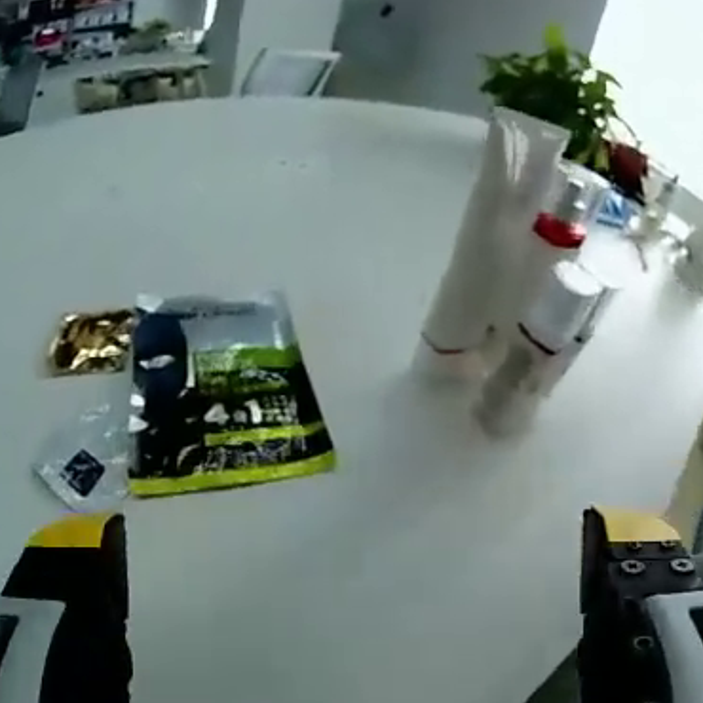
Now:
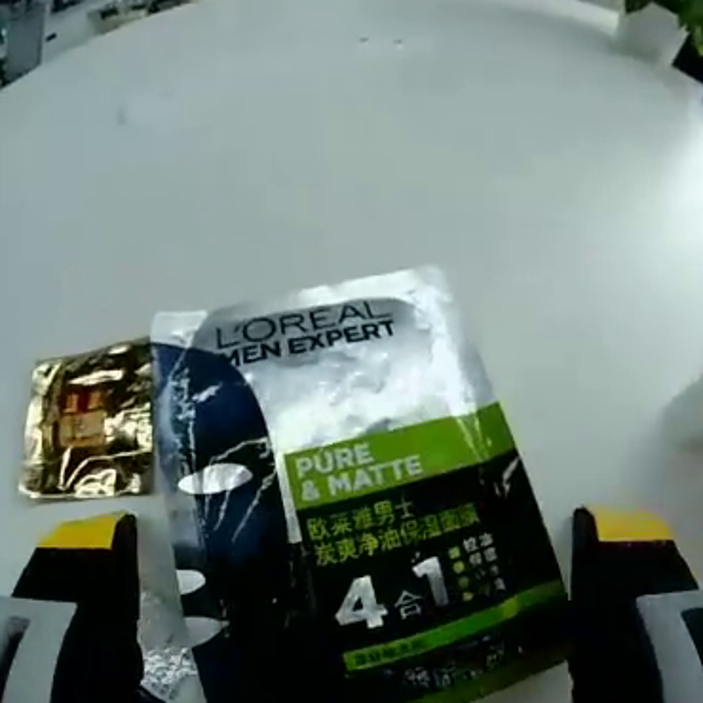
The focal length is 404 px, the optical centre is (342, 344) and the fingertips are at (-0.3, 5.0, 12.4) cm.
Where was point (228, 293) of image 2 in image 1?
[174, 291]
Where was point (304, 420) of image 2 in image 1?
[205, 342]
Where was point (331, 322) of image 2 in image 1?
[224, 307]
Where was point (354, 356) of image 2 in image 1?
[233, 320]
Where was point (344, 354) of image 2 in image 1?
[228, 319]
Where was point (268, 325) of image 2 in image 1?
[193, 306]
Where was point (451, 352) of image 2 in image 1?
[279, 323]
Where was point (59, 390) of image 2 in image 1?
[77, 327]
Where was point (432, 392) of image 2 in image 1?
[266, 337]
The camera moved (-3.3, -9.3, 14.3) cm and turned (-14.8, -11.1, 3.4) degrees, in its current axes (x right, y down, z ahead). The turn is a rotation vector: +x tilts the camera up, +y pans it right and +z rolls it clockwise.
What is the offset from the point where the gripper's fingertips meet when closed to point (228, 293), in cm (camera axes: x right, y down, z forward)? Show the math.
Match in image 1: (174, 291)
Lens distortion: small
With the camera's turn undone = (174, 291) rotated by (14.8, 11.1, -3.4) degrees = (247, 193)
Parallax in y = 193 - 293 = -100 px
Pixels from centre = 193 - 344 = -151 px
Depth = (focal length * move down - pixels from centre * move ahead) / parallax = (404 * (-9.3) - (-151) * 14.3) / (-100) = (-3757.2 - (-2159.3)) / (-100) = -1597.9 / (-100) = 16.0 cm
Right of the camera = (x - centre x) * depth / focal length = (228 - 342) * 16.0 / 404 = -4.5 cm
Down from the camera = (y - centre y) * depth / focal length = (293 - 344) * 16.0 / 404 = -2.0 cm
From the fingertips = (right, down, depth) - fingertips = (-4.5, -2.0, 16.0) - (-0.3, 5.0, 12.4) = (-4.2, -7.0, 3.6) cm
Between the fingers? no
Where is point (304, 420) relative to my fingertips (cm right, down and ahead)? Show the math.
Match in image 1: (205, 342)
Lens distortion: small
With the camera's turn undone = (205, 342) rotated by (14.8, 11.1, -3.4) degrees = (282, 243)
Parallax in y = 243 - 420 = -177 px
Pixels from centre = 243 - 344 = -101 px
Depth = (focal length * move down - pixels from centre * move ahead) / parallax = (404 * (-9.3) - (-101) * 14.3) / (-177) = (-3757.2 - (-1444.3)) / (-177) = -2312.9 / (-177) = 13.1 cm
Right of the camera = (x - centre x) * depth / focal length = (304 - 342) * 13.1 / 404 = -1.2 cm
Down from the camera = (y - centre y) * depth / focal length = (420 - 344) * 13.1 / 404 = 2.5 cm
From the fingertips = (right, down, depth) - fingertips = (-1.2, 2.5, 13.1) - (-0.3, 5.0, 12.4) = (-0.9, -2.5, 0.7) cm
Between the fingers? no
